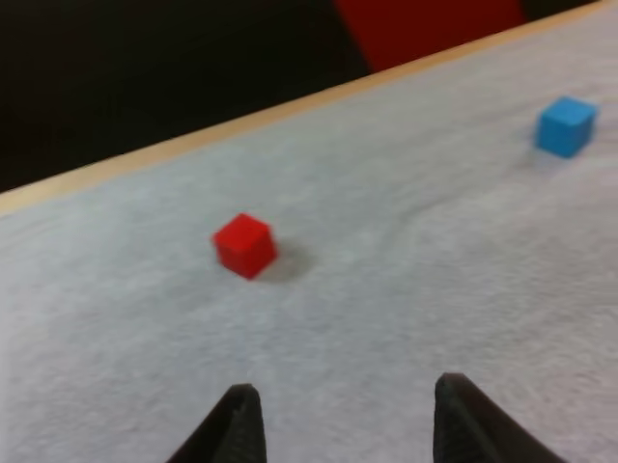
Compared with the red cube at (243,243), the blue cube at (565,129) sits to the right in the photo.
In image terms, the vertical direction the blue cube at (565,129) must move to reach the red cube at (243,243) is down.
